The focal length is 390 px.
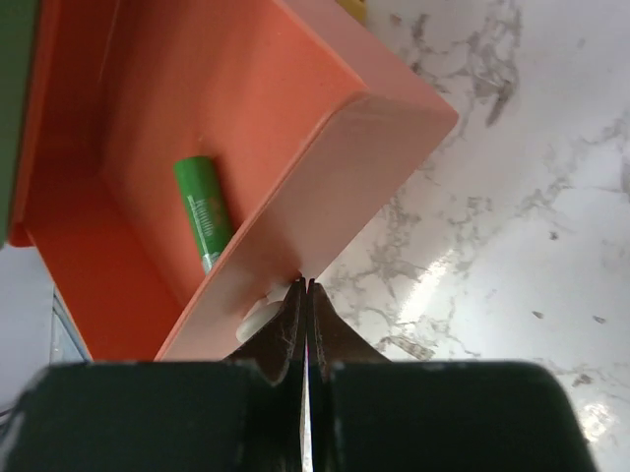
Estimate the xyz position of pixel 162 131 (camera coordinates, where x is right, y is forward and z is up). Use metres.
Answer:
(-0.084, 0.215, 0.059)

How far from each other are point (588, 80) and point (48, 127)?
287mm

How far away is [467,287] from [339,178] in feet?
0.400

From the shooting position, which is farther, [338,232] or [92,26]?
[92,26]

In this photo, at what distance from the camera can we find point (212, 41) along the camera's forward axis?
0.182 metres

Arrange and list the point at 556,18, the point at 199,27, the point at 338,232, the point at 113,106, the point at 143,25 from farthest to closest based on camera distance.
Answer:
the point at 113,106
the point at 143,25
the point at 199,27
the point at 556,18
the point at 338,232

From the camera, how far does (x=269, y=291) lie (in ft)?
0.454

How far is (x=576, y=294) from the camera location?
0.547 ft

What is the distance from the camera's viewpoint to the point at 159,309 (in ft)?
0.717

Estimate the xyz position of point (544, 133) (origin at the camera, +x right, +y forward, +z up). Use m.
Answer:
(0.101, 0.166, 0.045)

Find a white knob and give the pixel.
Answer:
(258, 317)

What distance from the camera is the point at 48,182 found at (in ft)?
0.749

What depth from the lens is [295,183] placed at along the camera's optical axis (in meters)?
0.099

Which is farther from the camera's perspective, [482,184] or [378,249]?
[378,249]

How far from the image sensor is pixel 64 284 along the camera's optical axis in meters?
0.198

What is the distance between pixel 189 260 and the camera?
8.59 inches

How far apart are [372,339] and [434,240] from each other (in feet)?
0.250

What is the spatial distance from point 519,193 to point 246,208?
0.128m
